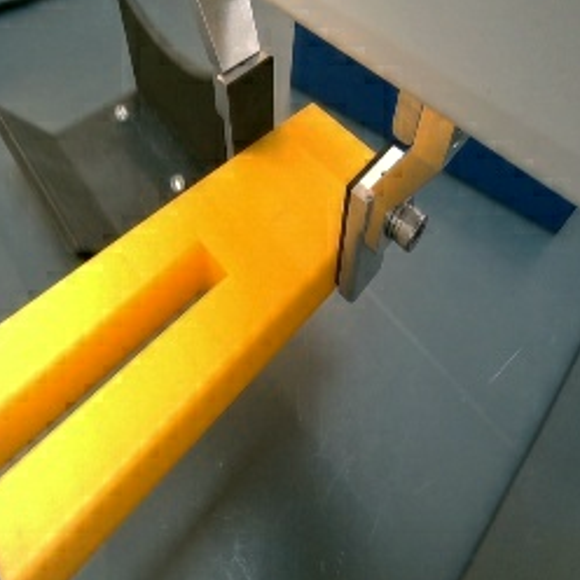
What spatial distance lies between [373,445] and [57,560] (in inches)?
5.59

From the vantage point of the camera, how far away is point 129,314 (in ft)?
0.391

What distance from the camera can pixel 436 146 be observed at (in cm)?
10.0

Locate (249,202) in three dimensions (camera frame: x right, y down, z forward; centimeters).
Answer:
(-1.6, -2.5, 14.0)

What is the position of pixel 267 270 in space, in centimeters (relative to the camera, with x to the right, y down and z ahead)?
(-0.8, -0.5, 12.7)

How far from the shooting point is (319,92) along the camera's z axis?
1.021 feet

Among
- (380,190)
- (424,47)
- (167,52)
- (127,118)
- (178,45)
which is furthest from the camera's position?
(178,45)

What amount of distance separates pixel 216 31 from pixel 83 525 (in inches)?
4.94

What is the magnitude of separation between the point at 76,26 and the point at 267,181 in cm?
31.8

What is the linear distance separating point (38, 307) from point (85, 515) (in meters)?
0.053

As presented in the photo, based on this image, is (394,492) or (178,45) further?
(178,45)

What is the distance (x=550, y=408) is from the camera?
0.204 m

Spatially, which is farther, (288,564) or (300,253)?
(288,564)

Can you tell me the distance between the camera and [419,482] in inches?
7.18

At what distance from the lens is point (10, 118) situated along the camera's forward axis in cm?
23.1

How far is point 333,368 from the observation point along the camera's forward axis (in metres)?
0.207

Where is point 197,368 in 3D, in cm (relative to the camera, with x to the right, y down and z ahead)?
(-2.8, 1.8, 10.9)

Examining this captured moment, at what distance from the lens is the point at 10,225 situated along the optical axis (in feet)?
0.767

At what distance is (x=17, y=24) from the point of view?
0.336m

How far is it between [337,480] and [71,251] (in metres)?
0.161

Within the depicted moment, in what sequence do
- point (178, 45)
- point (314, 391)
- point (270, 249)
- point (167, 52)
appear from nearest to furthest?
point (270, 249)
point (314, 391)
point (167, 52)
point (178, 45)

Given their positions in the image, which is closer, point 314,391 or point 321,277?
point 321,277

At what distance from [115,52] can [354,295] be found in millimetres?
313
